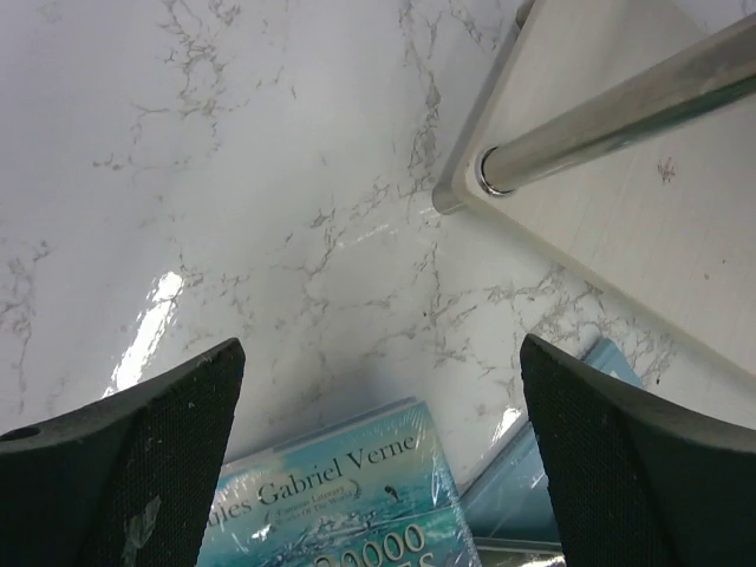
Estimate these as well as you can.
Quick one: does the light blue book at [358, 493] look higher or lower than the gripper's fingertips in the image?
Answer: lower
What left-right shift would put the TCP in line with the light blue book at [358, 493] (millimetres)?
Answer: 13 mm to the left
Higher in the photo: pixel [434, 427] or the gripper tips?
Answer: the gripper tips
